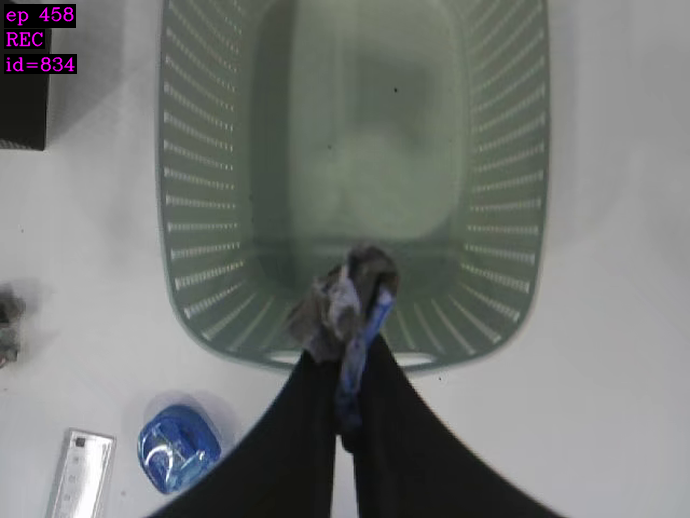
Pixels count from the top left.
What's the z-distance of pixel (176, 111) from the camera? Approximately 0.232 m.
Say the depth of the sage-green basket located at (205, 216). Approximately 0.257 m.
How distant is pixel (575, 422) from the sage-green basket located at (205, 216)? Approximately 0.230 m.
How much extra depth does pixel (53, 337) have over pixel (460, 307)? Approximately 0.043 m.
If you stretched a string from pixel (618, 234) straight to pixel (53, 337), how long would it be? Approximately 0.324 m.
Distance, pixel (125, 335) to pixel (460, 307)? Approximately 0.188 m.
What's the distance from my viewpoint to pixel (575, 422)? Approximately 0.297 m.
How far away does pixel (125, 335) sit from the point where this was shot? Approximately 0.303 m.
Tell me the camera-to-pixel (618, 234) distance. Approximately 0.298 m.
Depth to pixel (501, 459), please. Approximately 0.297 m.
